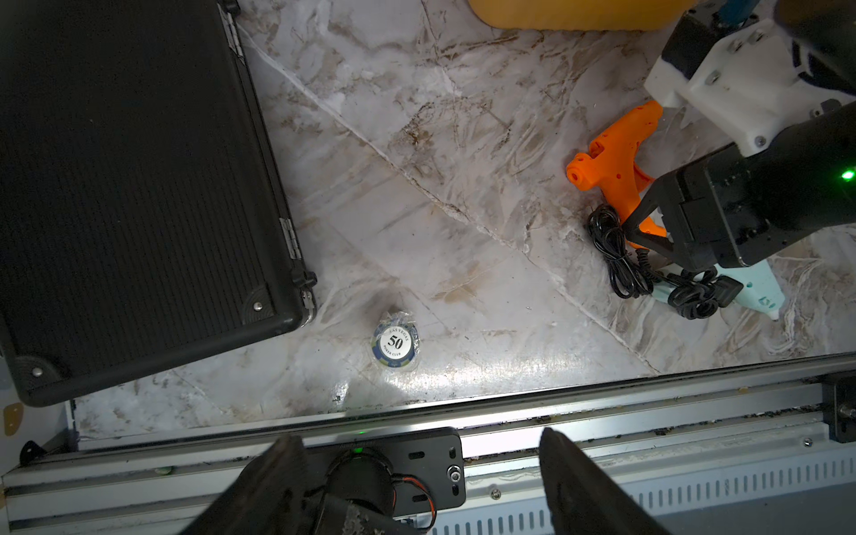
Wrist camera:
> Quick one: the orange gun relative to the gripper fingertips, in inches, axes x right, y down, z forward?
(6.7, -5.7, 7.2)
